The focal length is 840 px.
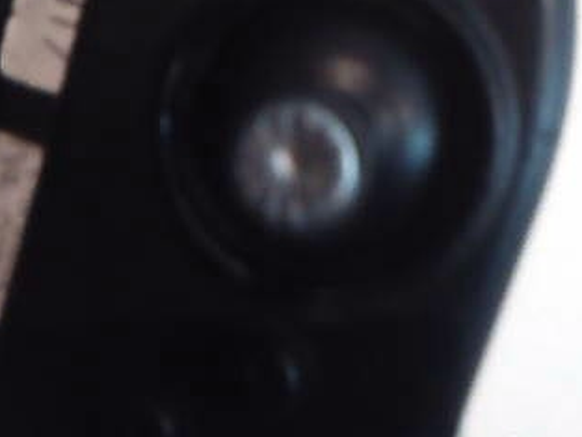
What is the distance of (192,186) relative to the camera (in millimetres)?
76

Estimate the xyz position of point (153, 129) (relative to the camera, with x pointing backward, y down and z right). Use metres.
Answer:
(-0.075, -0.008, -0.012)

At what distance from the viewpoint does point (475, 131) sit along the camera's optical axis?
7.3 cm

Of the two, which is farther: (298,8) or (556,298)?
(556,298)

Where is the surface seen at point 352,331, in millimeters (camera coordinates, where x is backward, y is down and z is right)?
(-78, 10, 6)

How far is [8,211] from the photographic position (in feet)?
0.296

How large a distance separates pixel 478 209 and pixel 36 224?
0.040 meters

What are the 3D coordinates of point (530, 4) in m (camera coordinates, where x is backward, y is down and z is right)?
(-0.072, -0.018, 0.021)

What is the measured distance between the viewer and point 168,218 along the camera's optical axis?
0.076 metres

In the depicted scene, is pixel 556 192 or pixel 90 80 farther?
pixel 556 192

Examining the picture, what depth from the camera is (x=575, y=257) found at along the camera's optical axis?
0.359 feet

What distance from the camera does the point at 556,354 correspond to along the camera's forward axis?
11.4 cm

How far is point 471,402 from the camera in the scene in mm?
119

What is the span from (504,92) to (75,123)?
0.126ft

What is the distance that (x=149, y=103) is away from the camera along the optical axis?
7.5cm

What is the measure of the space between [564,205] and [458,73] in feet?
0.136

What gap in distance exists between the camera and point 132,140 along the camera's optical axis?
0.248ft

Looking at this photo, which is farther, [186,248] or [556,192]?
[556,192]

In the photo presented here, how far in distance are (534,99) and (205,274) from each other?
0.109 feet

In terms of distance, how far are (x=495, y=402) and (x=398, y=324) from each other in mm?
47

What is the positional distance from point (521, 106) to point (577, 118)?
0.111 feet
